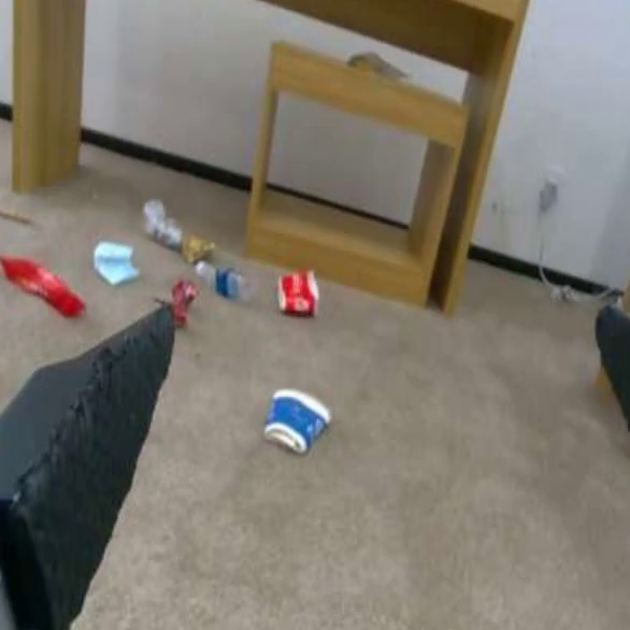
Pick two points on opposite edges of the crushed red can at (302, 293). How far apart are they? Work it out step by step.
Physical size ≈ 10.9 cm
Endpoints: (277, 293), (318, 293)
Size in pixels = 318 - 277 = 41 px
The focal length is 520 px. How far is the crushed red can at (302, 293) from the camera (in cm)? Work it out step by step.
Distance = focal length × physical size / size in pixels = 520 × 10.9 / 41 = 138.2 cm
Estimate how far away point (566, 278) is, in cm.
231.2
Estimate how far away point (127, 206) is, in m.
1.657
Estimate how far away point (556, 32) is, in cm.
202.4
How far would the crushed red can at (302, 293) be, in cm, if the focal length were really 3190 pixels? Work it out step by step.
Distance = focal length × physical size / size in pixels = 3190 × 10.9 / 41 = 848.1 cm
